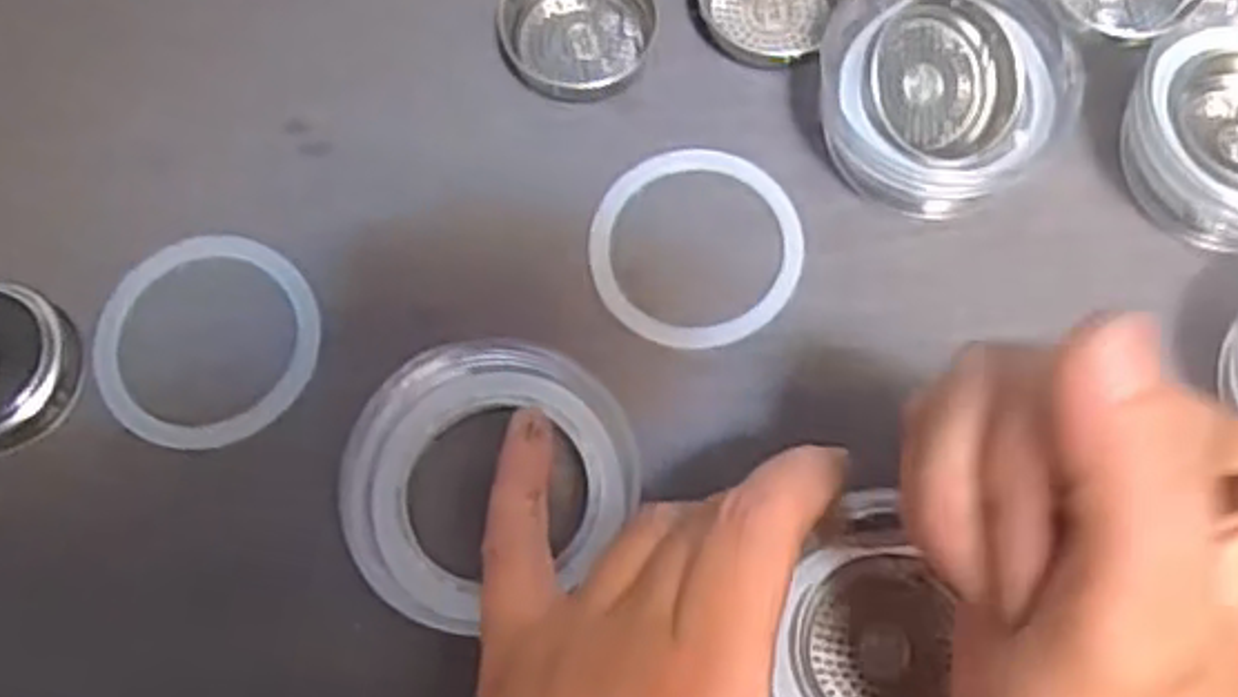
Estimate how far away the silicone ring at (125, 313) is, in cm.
34.1
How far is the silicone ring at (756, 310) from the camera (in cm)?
35.3
